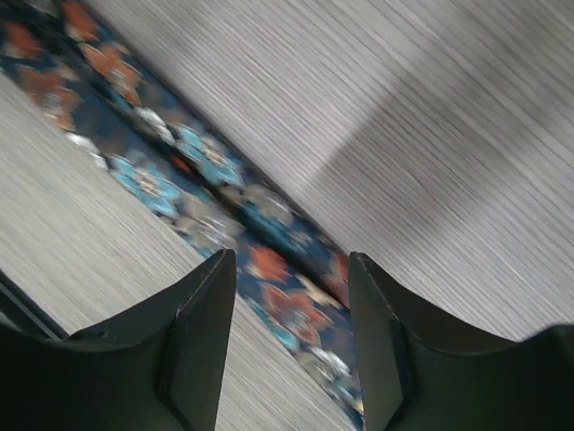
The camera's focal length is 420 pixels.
Farther one, pixel [36, 315] or pixel [466, 60]?

Pixel [36, 315]

More than 100 mm between the camera and pixel [150, 356]?

No

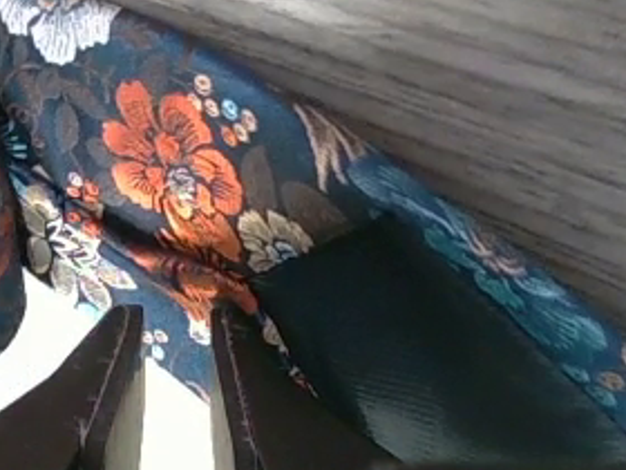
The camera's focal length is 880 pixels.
Farther one, pixel [622, 39] or pixel [191, 251]?

Pixel [191, 251]

More than 80 mm between the camera and pixel [408, 157]?

Yes

